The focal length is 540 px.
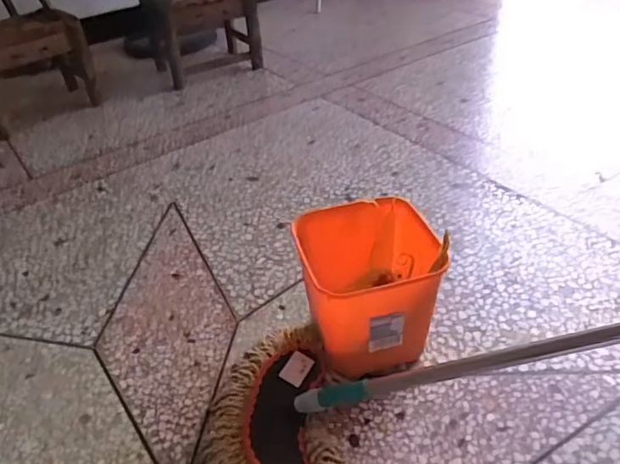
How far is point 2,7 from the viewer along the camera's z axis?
6.927 feet

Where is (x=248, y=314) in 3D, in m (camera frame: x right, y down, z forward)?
(-0.128, 0.173, 1.125)

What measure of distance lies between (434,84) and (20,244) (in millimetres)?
1478

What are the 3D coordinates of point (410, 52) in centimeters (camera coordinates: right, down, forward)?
(43.0, -76.5, 229.0)

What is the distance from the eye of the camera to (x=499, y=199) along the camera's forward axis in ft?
4.609

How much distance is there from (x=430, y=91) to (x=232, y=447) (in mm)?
1499

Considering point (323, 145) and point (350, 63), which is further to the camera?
point (350, 63)

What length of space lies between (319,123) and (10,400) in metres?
1.206

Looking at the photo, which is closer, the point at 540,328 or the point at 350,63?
the point at 540,328

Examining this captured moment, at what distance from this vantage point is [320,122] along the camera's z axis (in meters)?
1.805

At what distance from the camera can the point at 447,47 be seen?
2.309 meters

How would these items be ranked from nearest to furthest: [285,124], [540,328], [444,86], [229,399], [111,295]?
[229,399] < [540,328] < [111,295] < [285,124] < [444,86]

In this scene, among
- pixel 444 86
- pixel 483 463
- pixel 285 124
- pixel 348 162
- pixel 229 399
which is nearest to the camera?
pixel 483 463

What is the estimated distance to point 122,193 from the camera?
154.9 cm

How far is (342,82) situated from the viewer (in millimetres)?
2059

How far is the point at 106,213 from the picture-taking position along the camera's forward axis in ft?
4.847

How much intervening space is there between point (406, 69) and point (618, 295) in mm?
1291

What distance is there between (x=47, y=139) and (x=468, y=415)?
1684 mm

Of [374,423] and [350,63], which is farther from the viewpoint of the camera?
[350,63]

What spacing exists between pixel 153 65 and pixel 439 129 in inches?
55.63

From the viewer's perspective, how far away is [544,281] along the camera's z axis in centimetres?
115.9

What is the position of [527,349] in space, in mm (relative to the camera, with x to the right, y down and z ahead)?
(284, 153, 699)

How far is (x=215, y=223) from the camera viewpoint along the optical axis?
4.578 feet
